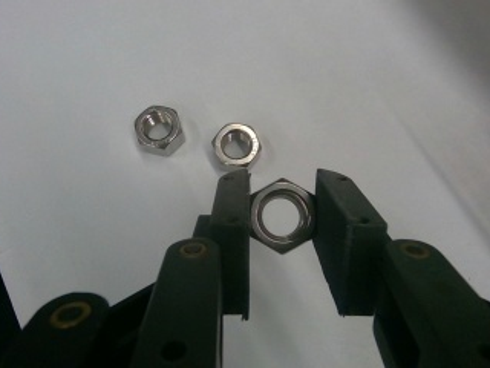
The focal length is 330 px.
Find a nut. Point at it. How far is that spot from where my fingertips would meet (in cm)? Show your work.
Where the fingertips would meet: at (278, 202), depth ≈ 11.2 cm
Nut: at (158, 132), depth ≈ 16.5 cm
Ahead = object depth - fingertip depth = 16.5 - 11.2 = 5.3 cm
Right of the fingertips ≈ -5.5 cm
Down from the fingertips ≈ -3.2 cm
Straight-line distance = √(ahead² + right² + down²) = √(5.3² + (-5.5)² + (-3.2)²) = 8.3 cm
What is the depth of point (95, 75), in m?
0.172
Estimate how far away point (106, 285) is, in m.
0.147
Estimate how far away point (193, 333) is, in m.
0.051
